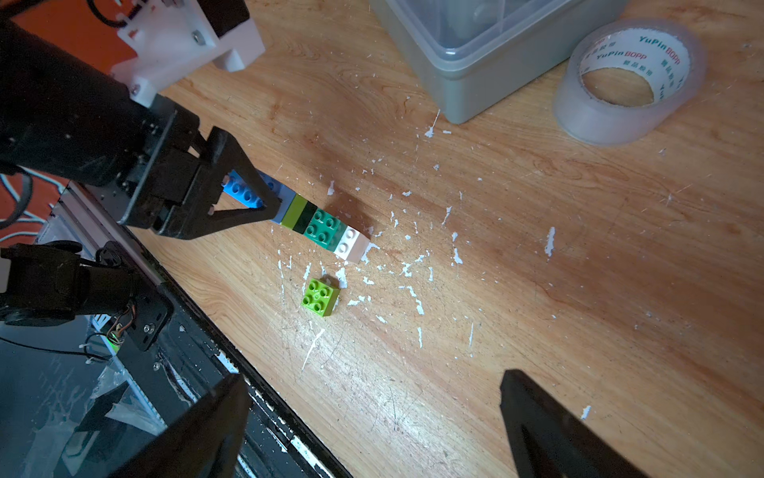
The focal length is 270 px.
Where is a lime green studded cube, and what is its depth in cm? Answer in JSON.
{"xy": [319, 299], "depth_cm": 30.6}
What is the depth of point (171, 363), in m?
0.371
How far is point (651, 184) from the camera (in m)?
0.251
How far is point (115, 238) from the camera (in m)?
0.467
